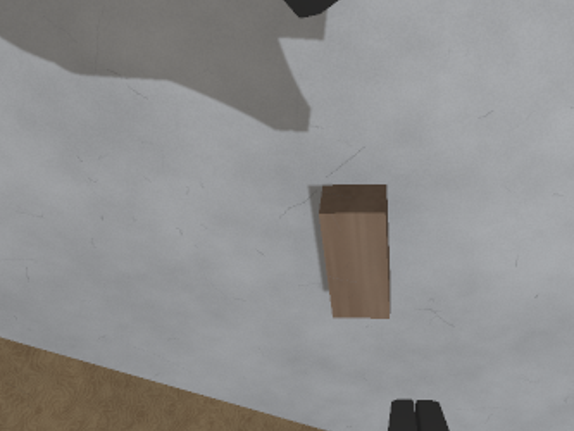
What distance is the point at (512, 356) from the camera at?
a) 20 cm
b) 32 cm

b

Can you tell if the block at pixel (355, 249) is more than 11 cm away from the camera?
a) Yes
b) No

a

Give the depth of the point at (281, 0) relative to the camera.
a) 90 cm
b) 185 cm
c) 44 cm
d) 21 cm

d

